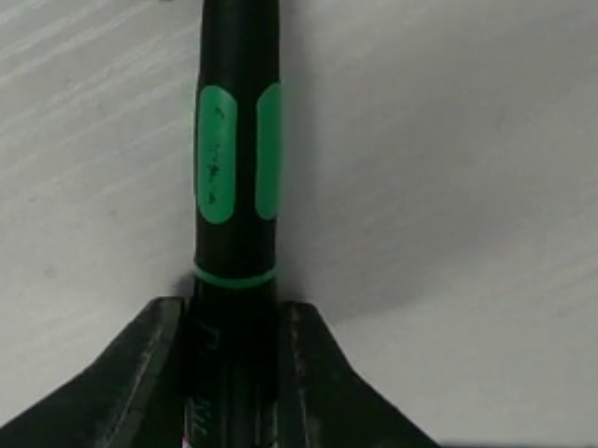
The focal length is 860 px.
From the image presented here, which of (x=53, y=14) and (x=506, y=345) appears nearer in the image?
(x=53, y=14)

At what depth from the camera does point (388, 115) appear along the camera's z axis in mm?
129

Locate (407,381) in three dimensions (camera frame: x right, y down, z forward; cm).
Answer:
(1.9, 2.8, 15.5)

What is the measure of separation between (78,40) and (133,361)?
0.048m

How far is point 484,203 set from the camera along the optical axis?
0.137m

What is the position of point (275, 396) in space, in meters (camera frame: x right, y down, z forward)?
(-0.004, 0.029, 0.143)

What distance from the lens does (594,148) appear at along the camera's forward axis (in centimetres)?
13.1

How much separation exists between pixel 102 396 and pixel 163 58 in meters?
0.052

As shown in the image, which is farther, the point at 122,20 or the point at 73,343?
the point at 73,343

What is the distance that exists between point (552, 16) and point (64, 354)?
0.328 ft

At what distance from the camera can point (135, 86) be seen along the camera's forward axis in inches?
5.05

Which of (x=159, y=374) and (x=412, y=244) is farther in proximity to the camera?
(x=412, y=244)

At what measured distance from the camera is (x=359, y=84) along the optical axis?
127 mm

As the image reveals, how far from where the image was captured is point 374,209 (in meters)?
0.138

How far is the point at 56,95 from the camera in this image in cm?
12.9

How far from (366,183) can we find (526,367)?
0.153ft

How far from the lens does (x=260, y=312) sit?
135 mm

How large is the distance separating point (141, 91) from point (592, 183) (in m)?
0.070

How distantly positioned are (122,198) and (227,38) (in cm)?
3.6

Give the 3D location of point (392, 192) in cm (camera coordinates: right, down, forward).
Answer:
(1.5, -0.5, 13.6)

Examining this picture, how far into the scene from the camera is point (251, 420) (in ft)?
0.461
